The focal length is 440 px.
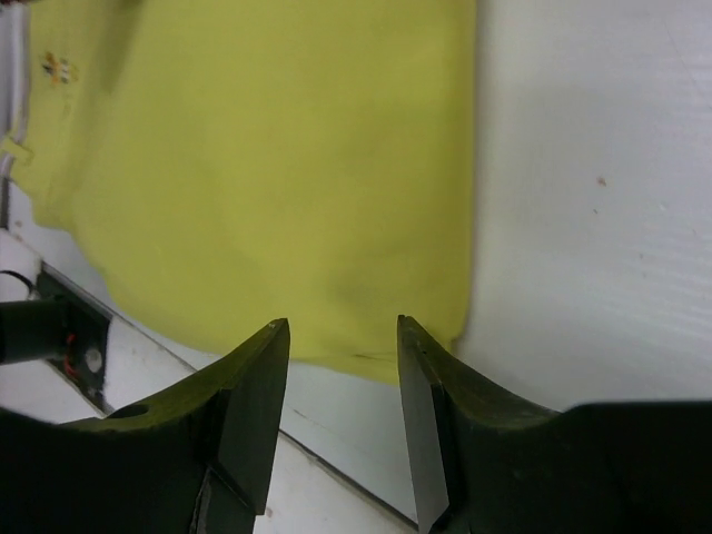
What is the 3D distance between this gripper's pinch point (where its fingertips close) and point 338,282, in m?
0.043

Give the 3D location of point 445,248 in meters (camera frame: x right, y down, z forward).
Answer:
(0.034, -0.008, 0.173)

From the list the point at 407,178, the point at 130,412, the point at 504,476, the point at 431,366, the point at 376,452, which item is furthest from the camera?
the point at 376,452

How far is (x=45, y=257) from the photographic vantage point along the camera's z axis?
1.647ft

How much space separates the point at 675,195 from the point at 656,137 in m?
0.020

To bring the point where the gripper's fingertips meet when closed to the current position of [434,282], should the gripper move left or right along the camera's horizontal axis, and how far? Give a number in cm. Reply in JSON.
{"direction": "right", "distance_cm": 3.6}

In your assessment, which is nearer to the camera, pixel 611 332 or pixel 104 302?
pixel 611 332

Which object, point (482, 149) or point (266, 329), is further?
point (482, 149)

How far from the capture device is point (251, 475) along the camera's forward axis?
0.332 ft

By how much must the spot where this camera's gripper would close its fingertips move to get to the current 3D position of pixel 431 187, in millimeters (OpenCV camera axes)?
(33, -51, 19)

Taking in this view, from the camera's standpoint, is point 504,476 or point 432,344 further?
point 432,344

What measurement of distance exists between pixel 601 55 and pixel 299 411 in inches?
8.43

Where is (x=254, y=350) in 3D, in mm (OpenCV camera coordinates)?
(-26, 20, 111)

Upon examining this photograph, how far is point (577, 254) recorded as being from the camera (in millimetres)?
155

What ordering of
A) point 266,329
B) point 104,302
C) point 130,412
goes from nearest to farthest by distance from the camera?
point 130,412, point 266,329, point 104,302

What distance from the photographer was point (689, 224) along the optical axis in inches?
5.32

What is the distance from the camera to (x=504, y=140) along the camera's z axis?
17.0 cm

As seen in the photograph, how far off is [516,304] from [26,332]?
1.503ft

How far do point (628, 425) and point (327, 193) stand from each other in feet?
0.532

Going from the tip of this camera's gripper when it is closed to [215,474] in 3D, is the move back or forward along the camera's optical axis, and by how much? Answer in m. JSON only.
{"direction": "back", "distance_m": 0.073}

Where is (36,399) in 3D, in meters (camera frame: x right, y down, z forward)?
(-0.397, 0.160, 0.536)

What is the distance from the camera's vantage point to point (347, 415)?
0.734 feet

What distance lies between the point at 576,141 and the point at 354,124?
8.2 centimetres

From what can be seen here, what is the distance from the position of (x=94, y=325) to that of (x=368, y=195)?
35.8 cm

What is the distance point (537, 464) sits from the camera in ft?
0.144

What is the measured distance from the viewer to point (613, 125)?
0.482 feet

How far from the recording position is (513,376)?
17.1 centimetres
